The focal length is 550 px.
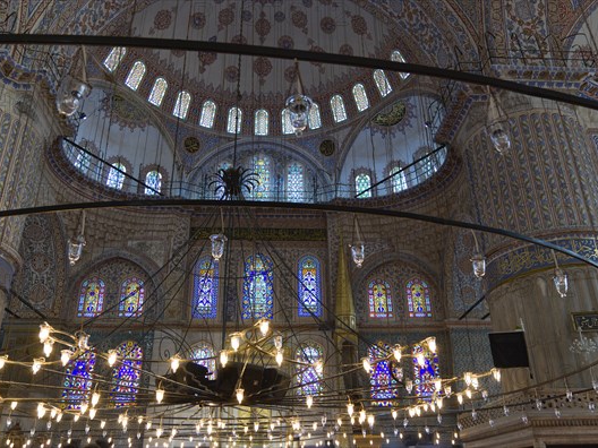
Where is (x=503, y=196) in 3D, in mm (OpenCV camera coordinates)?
(3713, -503, 9868)

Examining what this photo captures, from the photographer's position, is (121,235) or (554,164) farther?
(121,235)

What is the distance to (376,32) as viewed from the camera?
599 inches

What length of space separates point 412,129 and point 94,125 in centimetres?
888

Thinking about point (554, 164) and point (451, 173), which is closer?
point (554, 164)

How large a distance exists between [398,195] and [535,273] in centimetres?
639

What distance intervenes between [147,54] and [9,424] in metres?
10.1

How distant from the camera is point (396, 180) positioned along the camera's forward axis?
15.8 m

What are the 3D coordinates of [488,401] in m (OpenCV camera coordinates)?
(3.78, 3.54, 10.84)

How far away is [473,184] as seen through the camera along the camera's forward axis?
1073 centimetres

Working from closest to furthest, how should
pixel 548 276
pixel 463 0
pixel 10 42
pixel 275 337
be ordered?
pixel 10 42
pixel 275 337
pixel 548 276
pixel 463 0

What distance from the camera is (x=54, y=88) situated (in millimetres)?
10770

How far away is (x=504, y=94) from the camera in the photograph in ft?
33.8

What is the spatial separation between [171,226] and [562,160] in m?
9.78

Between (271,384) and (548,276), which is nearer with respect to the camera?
(271,384)

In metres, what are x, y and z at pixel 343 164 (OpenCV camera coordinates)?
(1.33, -1.77, 16.24)

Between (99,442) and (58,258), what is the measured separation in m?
7.10

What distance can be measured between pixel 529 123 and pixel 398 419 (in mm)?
7457

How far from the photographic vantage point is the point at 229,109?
55.2 feet

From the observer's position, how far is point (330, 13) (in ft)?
51.0

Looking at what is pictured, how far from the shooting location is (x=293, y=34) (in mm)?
16175

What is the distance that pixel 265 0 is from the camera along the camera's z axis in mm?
15488

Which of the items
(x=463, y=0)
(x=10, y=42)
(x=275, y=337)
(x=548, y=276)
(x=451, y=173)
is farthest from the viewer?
(x=451, y=173)
